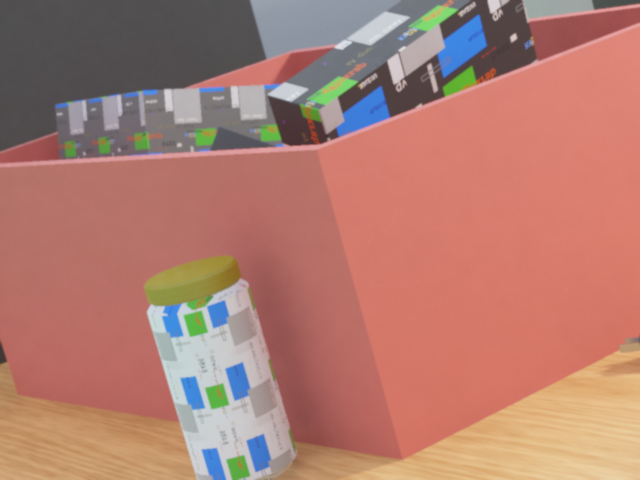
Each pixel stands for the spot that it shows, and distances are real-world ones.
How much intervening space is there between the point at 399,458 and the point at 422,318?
0.10 m

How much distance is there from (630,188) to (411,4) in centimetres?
22.8

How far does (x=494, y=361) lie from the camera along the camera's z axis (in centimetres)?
135.7

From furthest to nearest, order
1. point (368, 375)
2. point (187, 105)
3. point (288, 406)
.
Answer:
point (187, 105) > point (288, 406) > point (368, 375)

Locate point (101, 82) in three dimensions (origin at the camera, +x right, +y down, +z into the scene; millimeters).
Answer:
(-227, -164, 2013)

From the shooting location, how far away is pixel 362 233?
129.2 centimetres

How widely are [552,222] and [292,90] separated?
0.22 m

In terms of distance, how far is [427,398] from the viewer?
132.4cm

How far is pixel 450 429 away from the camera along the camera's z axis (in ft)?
4.38

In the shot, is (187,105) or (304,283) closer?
(304,283)

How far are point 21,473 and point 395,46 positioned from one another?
1.478ft

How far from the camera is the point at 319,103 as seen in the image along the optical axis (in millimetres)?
1412

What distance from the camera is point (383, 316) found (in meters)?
1.30

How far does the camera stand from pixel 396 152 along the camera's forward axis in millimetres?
1307

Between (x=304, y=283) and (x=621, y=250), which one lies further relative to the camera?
(x=621, y=250)

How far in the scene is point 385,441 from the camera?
1322 mm

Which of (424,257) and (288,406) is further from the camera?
(288,406)

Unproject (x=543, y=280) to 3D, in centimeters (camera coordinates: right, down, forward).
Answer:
(15.9, 2.9, 138.1)

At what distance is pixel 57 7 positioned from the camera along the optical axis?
1.99m

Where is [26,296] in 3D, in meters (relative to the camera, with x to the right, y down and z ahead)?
(-0.260, 0.050, 1.718)

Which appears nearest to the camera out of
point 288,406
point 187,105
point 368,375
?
point 368,375

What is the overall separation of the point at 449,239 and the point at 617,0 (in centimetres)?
83.6

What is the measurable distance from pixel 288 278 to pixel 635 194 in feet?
0.90
